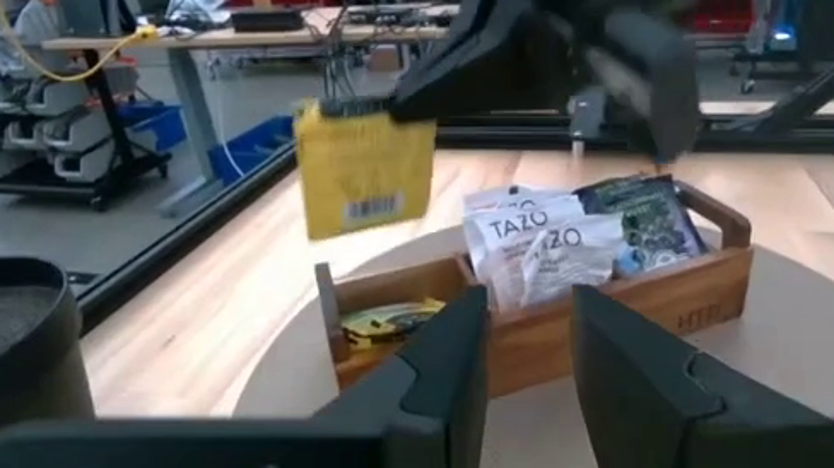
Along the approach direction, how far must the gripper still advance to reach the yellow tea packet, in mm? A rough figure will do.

152 mm

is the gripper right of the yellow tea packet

Yes

